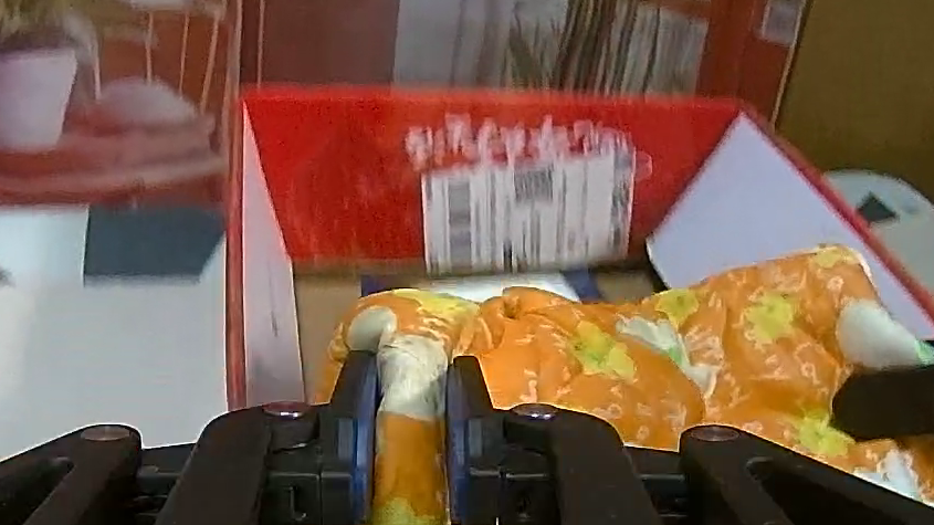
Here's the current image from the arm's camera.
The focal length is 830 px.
the white label near (522, 214) end-to-end length: 12 centimeters
depth reading for the white label near (522, 214): 46 centimeters
the red-and-white printed cardboard box near (350, 180) depth (from camera): 44 centimeters
